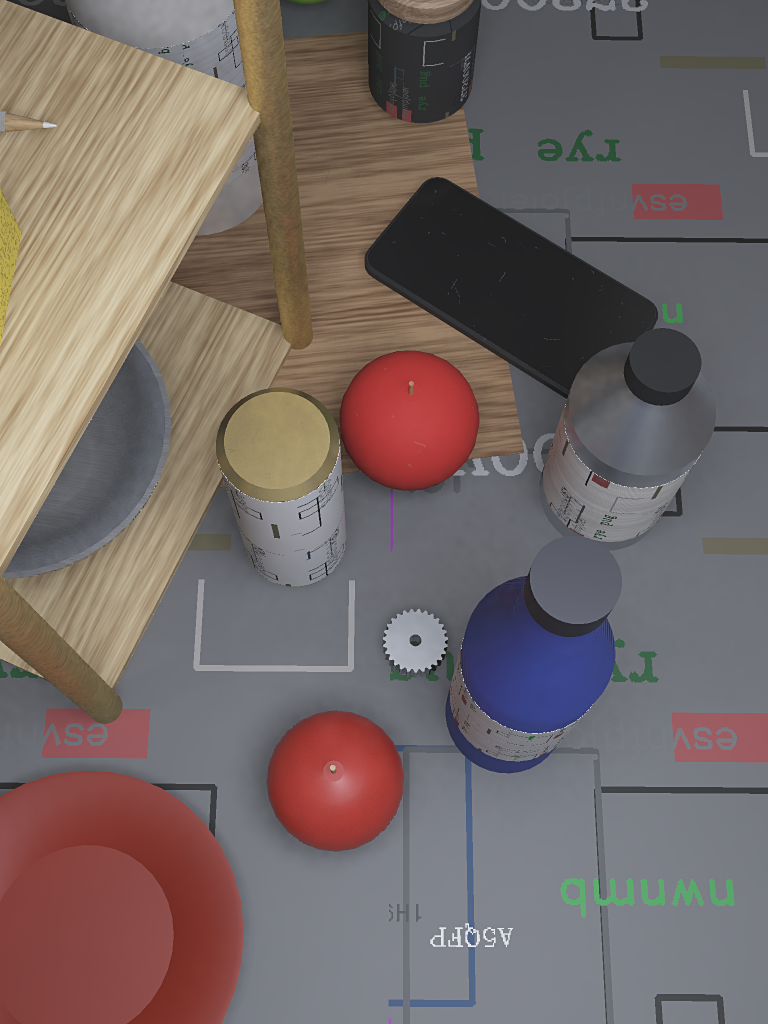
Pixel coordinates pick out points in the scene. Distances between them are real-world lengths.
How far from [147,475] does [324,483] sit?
0.144 metres

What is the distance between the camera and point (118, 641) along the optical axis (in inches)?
24.38

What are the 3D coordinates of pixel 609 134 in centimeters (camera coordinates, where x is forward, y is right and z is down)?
(73.4, 13.5, -22.7)

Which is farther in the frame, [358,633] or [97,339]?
[358,633]

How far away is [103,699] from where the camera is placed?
575 millimetres

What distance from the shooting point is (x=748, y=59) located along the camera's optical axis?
75.4 cm

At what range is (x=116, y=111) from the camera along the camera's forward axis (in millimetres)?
492

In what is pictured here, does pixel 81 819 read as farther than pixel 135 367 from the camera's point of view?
No

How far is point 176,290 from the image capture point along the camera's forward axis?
2.260 ft

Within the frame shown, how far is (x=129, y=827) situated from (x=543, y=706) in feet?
0.757

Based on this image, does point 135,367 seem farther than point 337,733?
Yes

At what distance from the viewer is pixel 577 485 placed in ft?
1.917

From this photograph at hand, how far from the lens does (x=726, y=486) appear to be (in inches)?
25.86

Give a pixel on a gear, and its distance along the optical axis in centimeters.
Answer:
(417,632), 61.4 centimeters

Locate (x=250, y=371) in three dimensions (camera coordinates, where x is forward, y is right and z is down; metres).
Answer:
(0.672, -0.073, -0.077)

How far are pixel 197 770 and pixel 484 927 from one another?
158 mm

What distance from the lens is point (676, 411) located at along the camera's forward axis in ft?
1.725

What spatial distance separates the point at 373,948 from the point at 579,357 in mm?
326
